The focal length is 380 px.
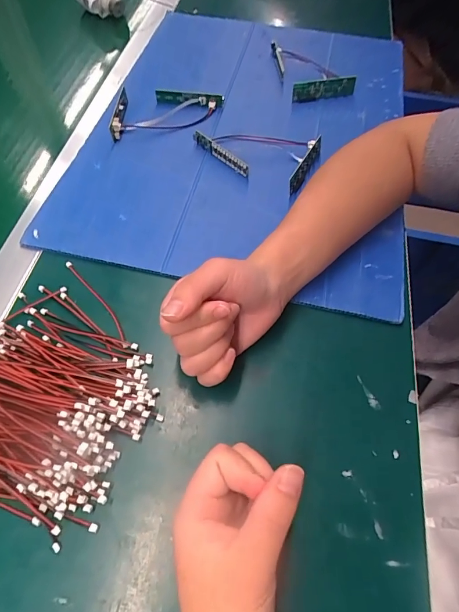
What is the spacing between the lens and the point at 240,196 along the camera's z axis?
0.399m

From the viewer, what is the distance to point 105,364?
0.297m

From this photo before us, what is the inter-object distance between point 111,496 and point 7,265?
0.768 feet

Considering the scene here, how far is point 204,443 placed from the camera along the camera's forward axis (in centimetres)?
28.1

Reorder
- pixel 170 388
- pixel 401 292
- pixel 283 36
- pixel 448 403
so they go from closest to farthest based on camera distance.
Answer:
pixel 170 388 → pixel 401 292 → pixel 448 403 → pixel 283 36

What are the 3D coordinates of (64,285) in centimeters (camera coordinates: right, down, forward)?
(-14.9, -1.8, 34.1)

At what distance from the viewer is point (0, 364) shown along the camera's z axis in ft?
0.931

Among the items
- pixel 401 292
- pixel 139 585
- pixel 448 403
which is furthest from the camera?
pixel 448 403

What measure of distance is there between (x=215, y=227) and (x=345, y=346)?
17.1cm

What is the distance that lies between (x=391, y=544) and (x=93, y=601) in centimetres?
19.2

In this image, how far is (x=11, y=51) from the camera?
0.947 m

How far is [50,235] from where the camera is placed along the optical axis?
0.371 m

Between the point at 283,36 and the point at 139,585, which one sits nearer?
the point at 139,585

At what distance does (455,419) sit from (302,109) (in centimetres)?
40.3

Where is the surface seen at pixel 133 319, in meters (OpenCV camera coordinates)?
(-0.084, 0.011, 0.331)

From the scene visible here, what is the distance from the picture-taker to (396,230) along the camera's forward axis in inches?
14.71

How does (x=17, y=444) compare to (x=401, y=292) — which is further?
(x=401, y=292)

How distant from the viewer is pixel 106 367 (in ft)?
0.966

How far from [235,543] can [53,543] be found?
0.138 m

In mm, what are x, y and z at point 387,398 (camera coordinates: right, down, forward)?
(125, 73, 299)

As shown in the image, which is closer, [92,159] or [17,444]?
[17,444]

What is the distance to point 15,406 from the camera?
10.41 inches

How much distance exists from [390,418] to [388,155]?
229 mm
